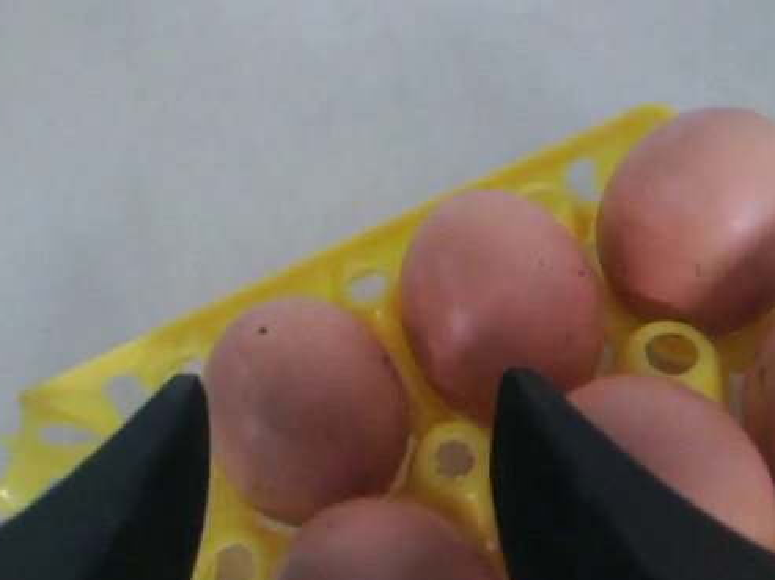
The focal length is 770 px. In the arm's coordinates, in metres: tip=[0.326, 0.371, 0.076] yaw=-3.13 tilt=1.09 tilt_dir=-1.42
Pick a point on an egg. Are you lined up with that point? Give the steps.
Egg: pixel (709, 208)
Going straight down, the gripper lands at: (374, 482)
Error right in the image ≈ 0.069 m
Error up in the image ≈ 0.046 m
Image right, in the arm's axes = (cos(yaw), sin(yaw)) = (cos(-3.13), sin(-3.13)) = (-1.000, -0.012)
Image up, in the arm's axes = (-sin(yaw), cos(yaw)) = (0.012, -1.000)
Move = error right × image right + error up × image up = 0.069 × (-1.000, -0.012) + 0.046 × (0.012, -1.000) = (-0.068, -0.047) m
Target = tip + move = (0.326, 0.371) + (-0.068, -0.047) = (0.258, 0.324) m
Length of the move = √((-0.068)² + (-0.047)²) = 0.083 m
Lined up (within 0.02 m)? 0.083 ≥ 0.02, so no
